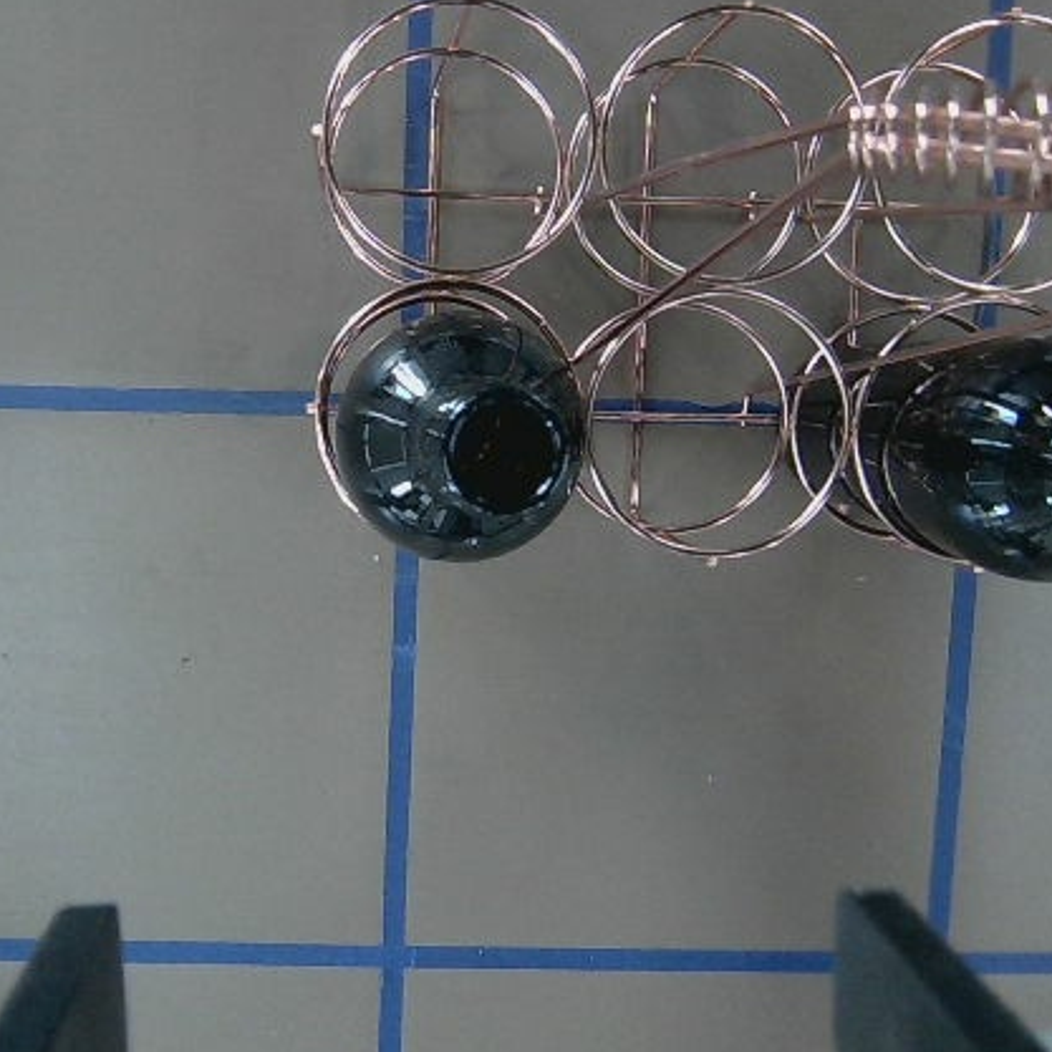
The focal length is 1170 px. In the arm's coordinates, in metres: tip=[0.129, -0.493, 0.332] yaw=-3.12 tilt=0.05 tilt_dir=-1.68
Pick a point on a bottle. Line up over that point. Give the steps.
Bottle: pixel (460, 427)
Where the gripper would land: (410, 598)
Offset right in the image ≈ 0.004 m
Offset up in the image ≈ 0.069 m
Image right, in the arm's axes = (cos(yaw), sin(yaw)) = (cos(-3.12), sin(-3.12)) = (-1.000, -0.022)
Image up, in the arm's axes = (-sin(yaw), cos(yaw)) = (0.022, -1.000)
Move = offset right * image right + offset up * image up = 0.004 * (-1.000, -0.022) + 0.069 * (0.022, -1.000) = (-0.002, -0.069) m
New position = tip + move = (0.129, -0.493) + (-0.002, -0.069) = (0.127, -0.562) m
Length of the move = sqrt((-0.002)^2 + (-0.069)^2) = 0.069 m
Lined up before the move (within 0.02 m)? 0.069 >= 0.02, so no
